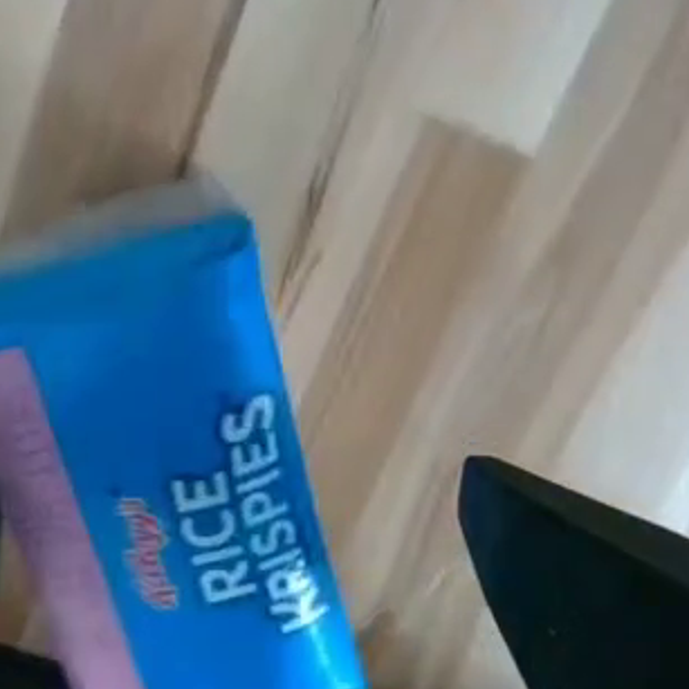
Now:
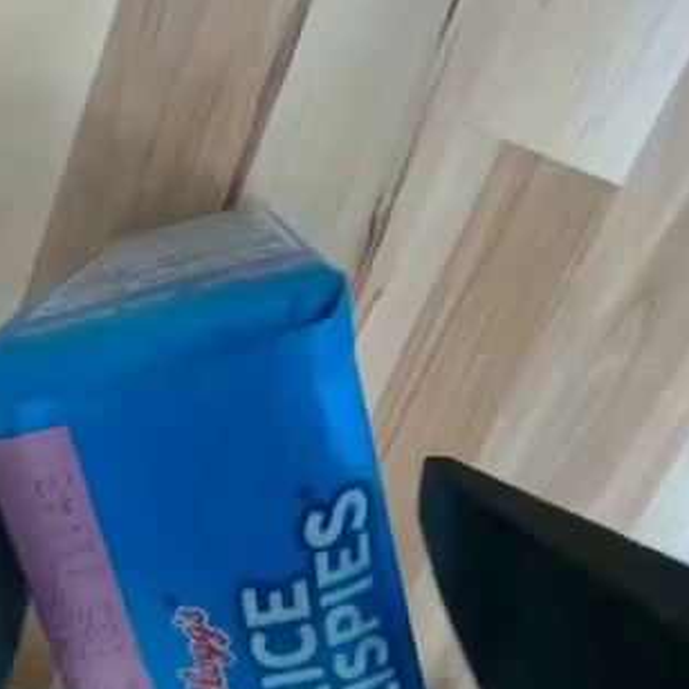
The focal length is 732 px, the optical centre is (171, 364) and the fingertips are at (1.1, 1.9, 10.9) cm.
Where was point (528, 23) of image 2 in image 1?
[448, 13]
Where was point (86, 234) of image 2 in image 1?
[48, 199]
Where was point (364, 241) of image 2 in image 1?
[304, 209]
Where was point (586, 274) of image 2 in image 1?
[505, 236]
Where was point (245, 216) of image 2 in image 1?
[193, 183]
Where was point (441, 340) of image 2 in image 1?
[376, 298]
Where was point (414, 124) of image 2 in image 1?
[346, 100]
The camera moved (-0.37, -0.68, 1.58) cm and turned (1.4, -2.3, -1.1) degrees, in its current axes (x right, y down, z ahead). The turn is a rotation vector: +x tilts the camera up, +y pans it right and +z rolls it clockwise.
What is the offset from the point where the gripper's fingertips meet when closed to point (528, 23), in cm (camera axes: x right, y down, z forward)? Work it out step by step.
In image 1: (448, 13)
Lens distortion: small
Without the rotation = (448, 13) rotated by (-1.4, 2.3, 1.1) degrees = (485, 35)
Disparity in x = 485 − 528 = -43 px
Pixels from centre = 485 − 171 = 314 px
Depth = (focal length × move right − pixels from centre × move ahead) / disparity = (732 × (-0.37) − 314 × 1.58) / (-43) = (-270.84 − 496.12) / (-43) = -766.96 / (-43) = 17.8 cm
Right of the camera ≈ 8.8 cm
Down from the camera ≈ -8.4 cm
Offset = (right, down, depth) − fingertips = (8.8, -8.4, 17.8) − (1.1, 1.9, 10.9) = (7.7, -10.3, 6.9) cm
Between the fingers? no
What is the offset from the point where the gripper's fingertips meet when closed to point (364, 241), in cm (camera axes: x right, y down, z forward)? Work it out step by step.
In image 1: (304, 209)
Lens distortion: small
Without the rotation = (304, 209) rotated by (-1.4, 2.3, 1.1) degrees = (337, 229)
Disparity in x = 337 − 364 = -27 px
Pixels from centre = 337 − 171 = 166 px
Depth = (focal length × move right − pixels from centre × move ahead) / disparity = (732 × (-0.37) − 166 × 1.58) / (-27) = (-270.84 − 262.28) / (-27) = -533.12 / (-27) = 19.7 cm
Right of the camera = (x − centre x) × depth / focal length = (364 − 171) × 19.7 / 732 = 5.2 cm
Down from the camera = (y − centre y) × depth / focal length = (241 − 364) × 19.7 / 732 = -3.3 cm
Offset = (right, down, depth) − fingertips = (5.2, -3.3, 19.7) − (1.1, 1.9, 10.9) = (4.1, -5.2, 8.8) cm
Between the fingers? no
